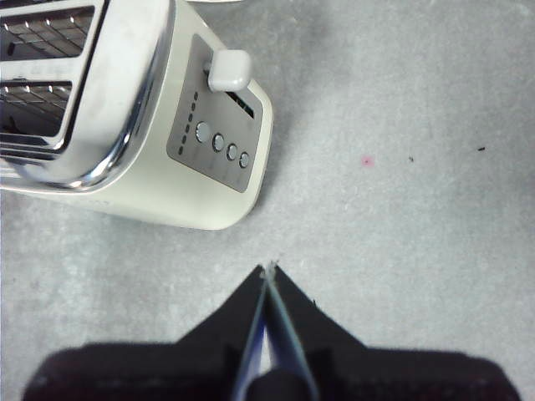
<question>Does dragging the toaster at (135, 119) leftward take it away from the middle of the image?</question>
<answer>yes</answer>
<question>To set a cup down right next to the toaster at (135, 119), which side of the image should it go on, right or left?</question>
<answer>left</answer>
